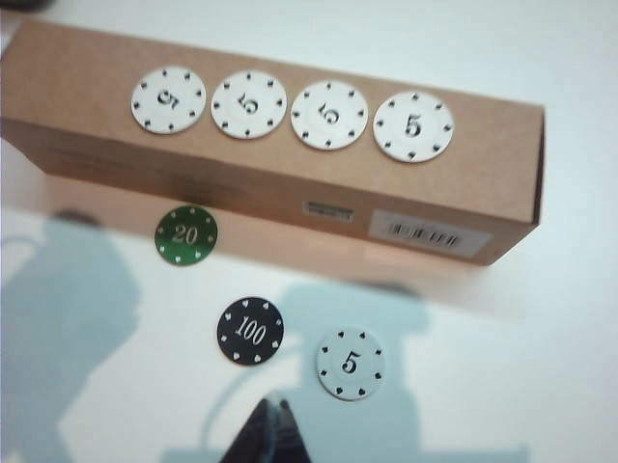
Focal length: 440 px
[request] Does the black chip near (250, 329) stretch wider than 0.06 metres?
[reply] no
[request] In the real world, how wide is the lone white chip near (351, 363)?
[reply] 0.038 metres
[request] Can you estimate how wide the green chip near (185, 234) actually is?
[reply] 0.039 metres
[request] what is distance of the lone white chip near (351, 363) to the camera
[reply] 0.246 metres
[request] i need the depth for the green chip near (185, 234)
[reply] 0.273 metres
